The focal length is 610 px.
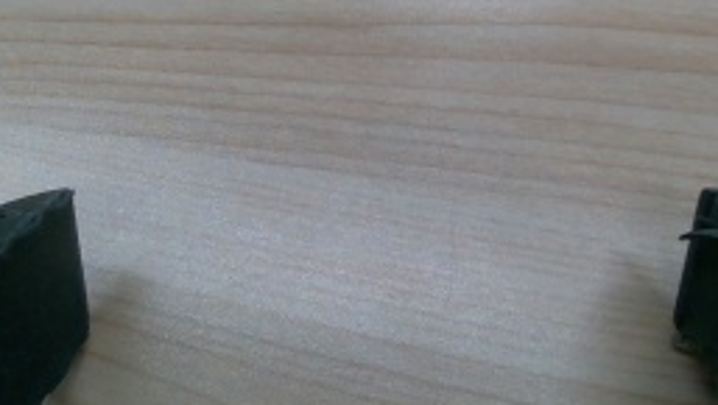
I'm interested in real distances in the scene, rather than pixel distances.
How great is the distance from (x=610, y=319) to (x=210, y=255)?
0.066 metres

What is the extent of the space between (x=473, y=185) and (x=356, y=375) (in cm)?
3.9

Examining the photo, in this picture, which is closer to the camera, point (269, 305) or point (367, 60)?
point (269, 305)

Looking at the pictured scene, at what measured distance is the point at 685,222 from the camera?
10.9cm

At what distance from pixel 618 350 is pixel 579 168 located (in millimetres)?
32

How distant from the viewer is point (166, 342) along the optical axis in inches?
3.78

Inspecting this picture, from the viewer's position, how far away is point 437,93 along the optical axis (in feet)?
0.385

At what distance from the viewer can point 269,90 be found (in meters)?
0.116

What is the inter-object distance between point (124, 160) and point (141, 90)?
0.60 inches

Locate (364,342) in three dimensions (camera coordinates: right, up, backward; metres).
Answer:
(0.001, -0.022, -0.098)

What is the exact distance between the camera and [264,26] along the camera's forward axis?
0.122 metres

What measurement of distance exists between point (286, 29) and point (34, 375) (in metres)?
0.079

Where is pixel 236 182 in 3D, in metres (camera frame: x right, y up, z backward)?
(-0.022, 0.004, -0.108)

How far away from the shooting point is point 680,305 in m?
0.096

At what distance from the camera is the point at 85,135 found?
0.362 feet

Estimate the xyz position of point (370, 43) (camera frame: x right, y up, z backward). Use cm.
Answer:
(0.2, 3.2, -12.1)

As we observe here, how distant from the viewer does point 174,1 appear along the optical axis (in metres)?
0.124

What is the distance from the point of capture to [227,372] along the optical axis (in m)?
0.095

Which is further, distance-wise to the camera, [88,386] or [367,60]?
[367,60]
